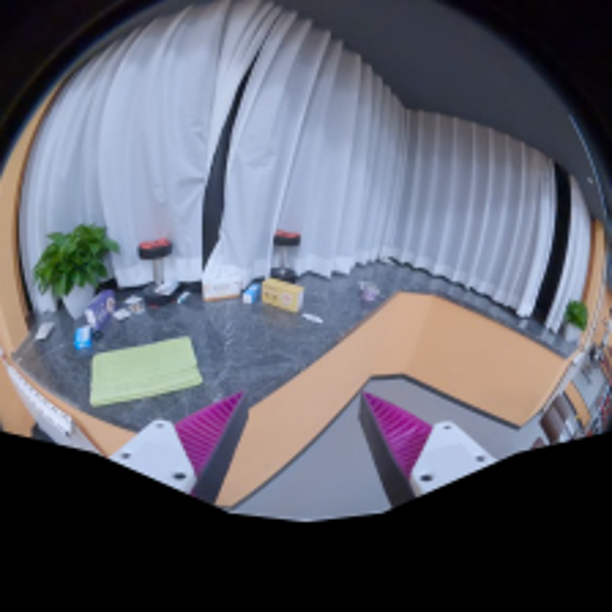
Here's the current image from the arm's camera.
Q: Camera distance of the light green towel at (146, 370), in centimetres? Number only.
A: 54
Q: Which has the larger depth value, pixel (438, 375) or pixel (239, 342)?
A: pixel (438, 375)
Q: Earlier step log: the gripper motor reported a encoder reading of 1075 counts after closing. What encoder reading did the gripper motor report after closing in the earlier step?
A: The gripper motor reported 1075 counts.
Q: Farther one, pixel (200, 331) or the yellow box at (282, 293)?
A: yellow box at (282, 293)
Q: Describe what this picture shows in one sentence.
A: A gripper with two magenta ribbed fingers faces a dark marbled surface with a green cloth, small boxes, stools and a potted plant, in front of long white curtains.
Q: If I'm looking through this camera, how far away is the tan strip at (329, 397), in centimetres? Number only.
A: 119
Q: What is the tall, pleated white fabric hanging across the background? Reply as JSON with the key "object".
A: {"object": "curtains"}
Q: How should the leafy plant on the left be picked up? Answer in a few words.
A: By its pot, keeping it upright.
